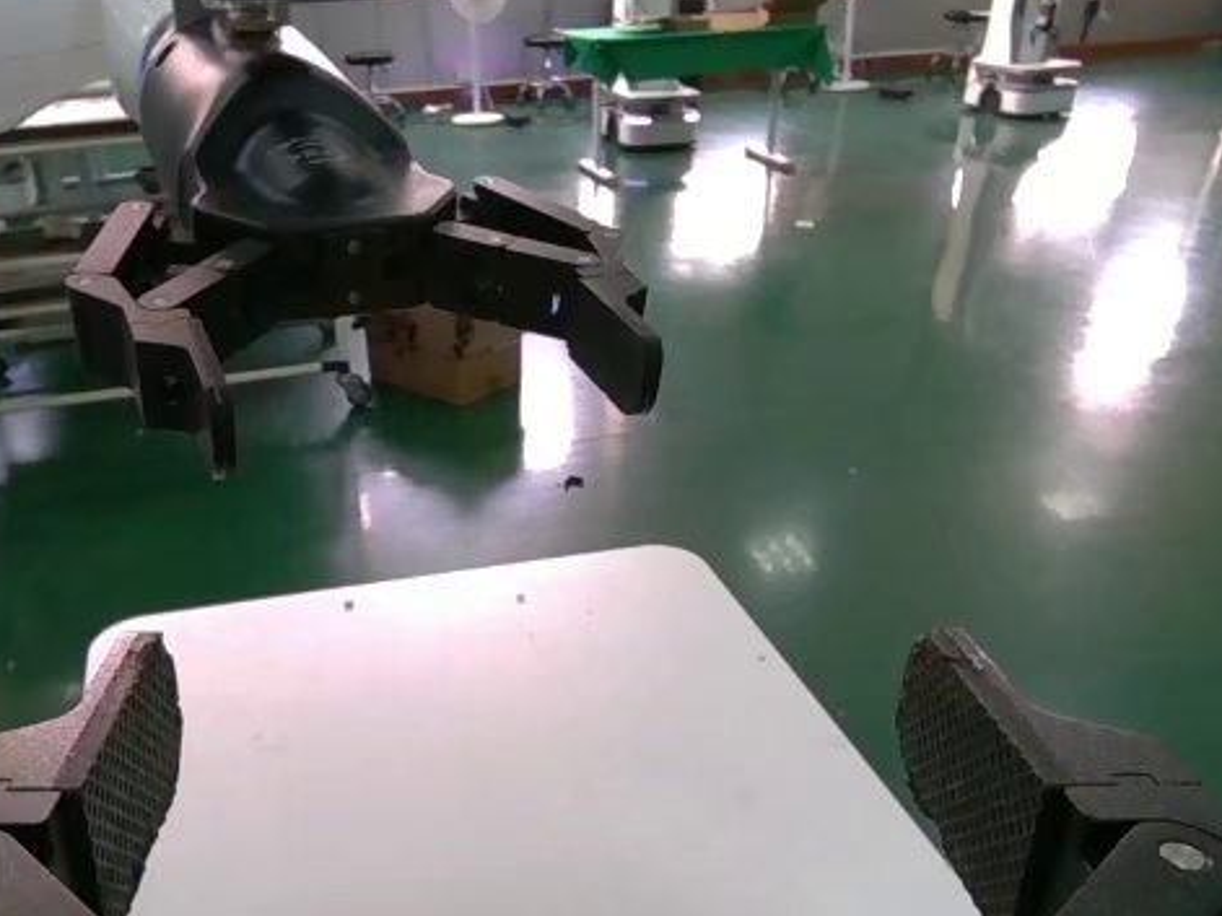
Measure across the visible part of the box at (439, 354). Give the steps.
Real size ≈ 42.8 cm
Edges: (368, 337), (519, 375)
Size in the image = √((519 − 368)² + (375 − 337)²) = 156 px
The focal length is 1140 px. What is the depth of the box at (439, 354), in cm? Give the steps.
Distance from the camera = focal length × real size ÷ size in the image = 1140 × 42.8 ÷ 156 = 312.8 cm
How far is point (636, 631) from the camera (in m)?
0.966
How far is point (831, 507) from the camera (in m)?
2.468
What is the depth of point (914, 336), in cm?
328.4
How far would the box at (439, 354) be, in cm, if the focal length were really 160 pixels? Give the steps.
Distance from the camera = focal length × real size ÷ size in the image = 160 × 42.8 ÷ 156 = 43.9 cm
